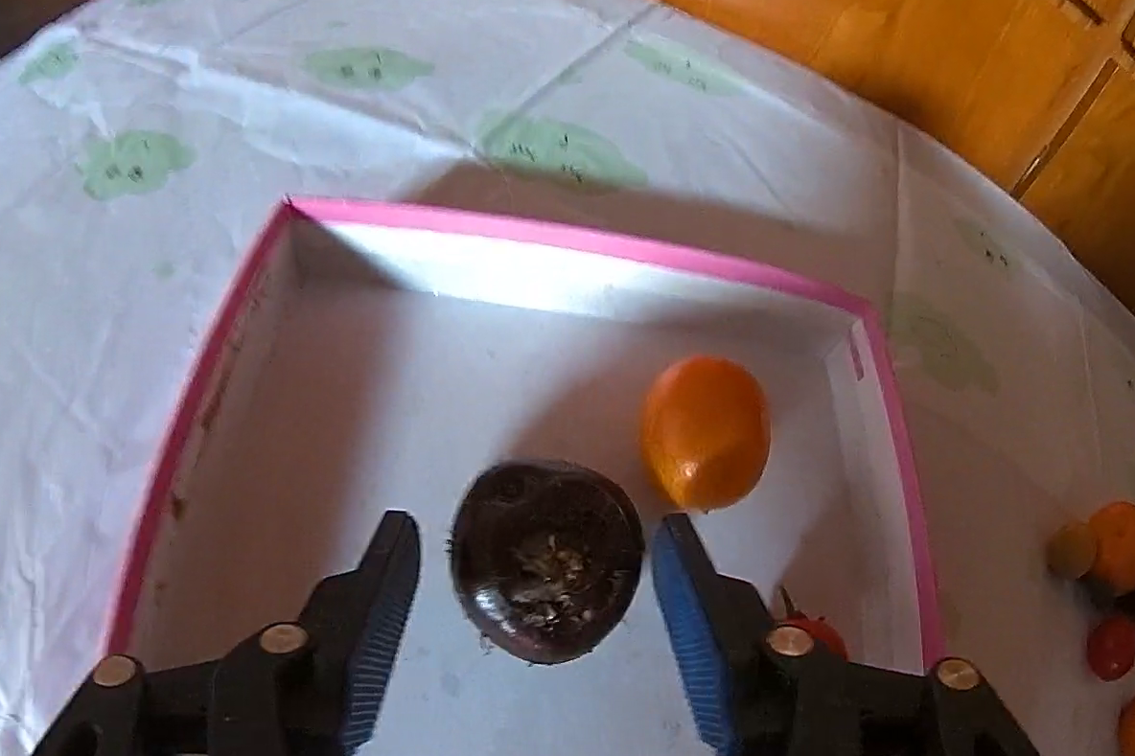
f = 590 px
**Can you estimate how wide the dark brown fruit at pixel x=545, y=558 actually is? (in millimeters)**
About 39 mm.

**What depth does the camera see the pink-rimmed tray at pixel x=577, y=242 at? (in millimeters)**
About 164 mm.

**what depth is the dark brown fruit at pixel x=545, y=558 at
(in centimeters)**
About 10.9 cm.

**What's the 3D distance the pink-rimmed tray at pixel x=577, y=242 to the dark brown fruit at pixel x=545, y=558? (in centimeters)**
About 9.2 cm.

